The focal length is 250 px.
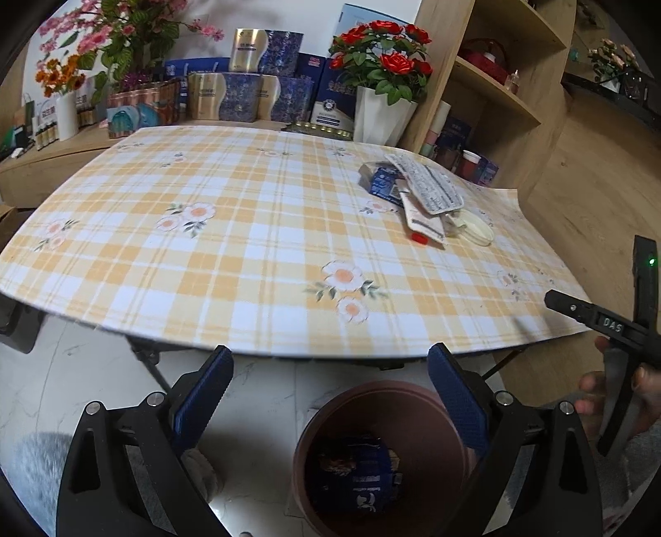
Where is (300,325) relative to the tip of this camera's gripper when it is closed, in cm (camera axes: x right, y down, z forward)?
(-2.1, 0.3, 5.6)

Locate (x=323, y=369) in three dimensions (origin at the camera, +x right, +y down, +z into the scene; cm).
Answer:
(-1.6, 27.0, 68.9)

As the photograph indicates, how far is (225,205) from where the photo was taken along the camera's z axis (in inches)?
10.67

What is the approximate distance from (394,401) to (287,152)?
471 millimetres

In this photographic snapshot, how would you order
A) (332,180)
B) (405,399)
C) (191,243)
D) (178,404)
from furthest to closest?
(332,180) > (405,399) > (191,243) > (178,404)

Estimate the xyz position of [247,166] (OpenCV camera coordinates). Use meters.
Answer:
(-0.126, -0.168, 0.358)

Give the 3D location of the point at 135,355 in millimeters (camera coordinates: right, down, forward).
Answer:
(-289, 121, 286)

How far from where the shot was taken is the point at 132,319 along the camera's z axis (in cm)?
14.6

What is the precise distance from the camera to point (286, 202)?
30.5 cm

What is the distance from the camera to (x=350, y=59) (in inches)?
17.74

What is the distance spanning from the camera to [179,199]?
26.0cm

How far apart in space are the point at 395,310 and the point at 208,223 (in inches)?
8.11

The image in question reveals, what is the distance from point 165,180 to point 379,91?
50.0cm

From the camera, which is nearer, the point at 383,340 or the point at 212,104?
the point at 383,340

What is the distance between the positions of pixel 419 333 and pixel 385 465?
294mm

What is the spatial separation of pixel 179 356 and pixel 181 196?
0.512 metres

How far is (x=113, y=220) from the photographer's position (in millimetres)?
208

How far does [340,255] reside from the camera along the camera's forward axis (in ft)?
0.839

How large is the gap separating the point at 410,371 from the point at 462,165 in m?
0.705

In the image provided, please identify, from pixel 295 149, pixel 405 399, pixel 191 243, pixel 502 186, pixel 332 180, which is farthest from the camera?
pixel 502 186

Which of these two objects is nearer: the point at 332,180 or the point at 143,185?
the point at 143,185

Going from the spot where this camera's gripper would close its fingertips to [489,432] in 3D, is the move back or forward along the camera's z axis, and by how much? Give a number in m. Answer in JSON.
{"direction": "back", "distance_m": 0.077}

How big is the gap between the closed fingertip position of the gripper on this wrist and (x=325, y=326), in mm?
61

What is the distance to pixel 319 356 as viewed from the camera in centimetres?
17.2

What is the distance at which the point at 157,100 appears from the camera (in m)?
0.446

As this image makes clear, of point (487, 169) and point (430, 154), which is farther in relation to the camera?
point (487, 169)

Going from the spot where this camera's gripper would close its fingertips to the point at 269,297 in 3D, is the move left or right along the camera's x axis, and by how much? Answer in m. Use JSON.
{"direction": "left", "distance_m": 0.047}
